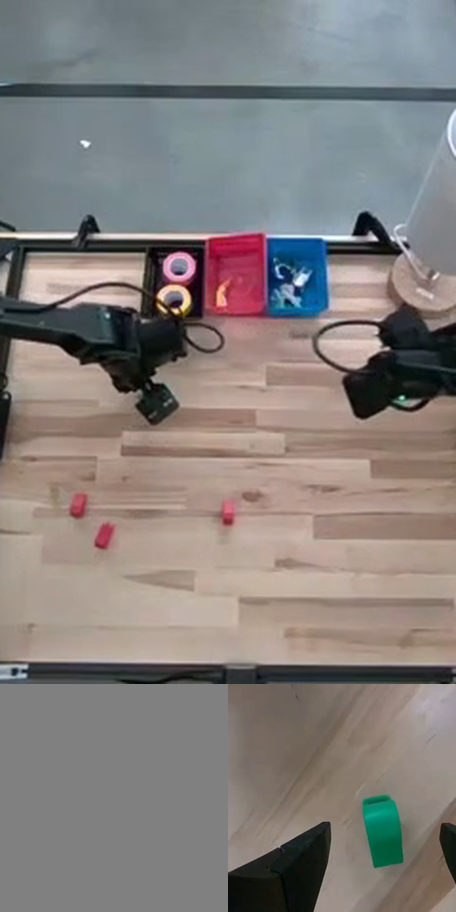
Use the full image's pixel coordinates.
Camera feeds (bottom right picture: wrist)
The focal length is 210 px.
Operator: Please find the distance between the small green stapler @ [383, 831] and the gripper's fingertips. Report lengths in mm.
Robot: 8
